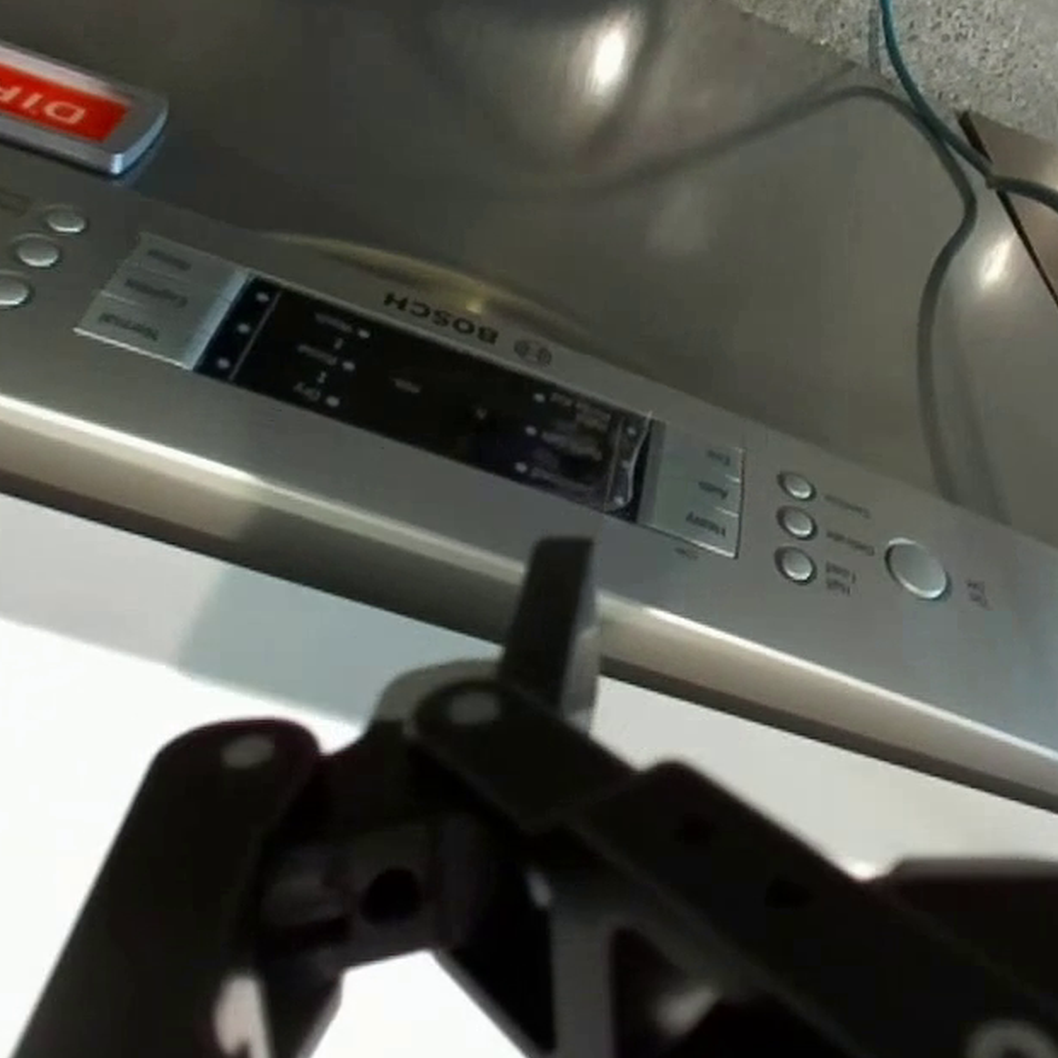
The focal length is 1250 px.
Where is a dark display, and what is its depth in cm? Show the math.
Pixel: (354, 369)
Opposite edges: (225, 324), (635, 464)
Apparent size = sqrt((635 - 225)^2 + (464 - 324)^2) = 433 px
Real size ≈ 11.6 cm
Distance from the camera = focal length * real size / apparent size = 1250 * 11.6 / 433 = 33.5 cm
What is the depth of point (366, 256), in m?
0.42
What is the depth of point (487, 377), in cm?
35.9
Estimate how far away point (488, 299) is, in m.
0.43
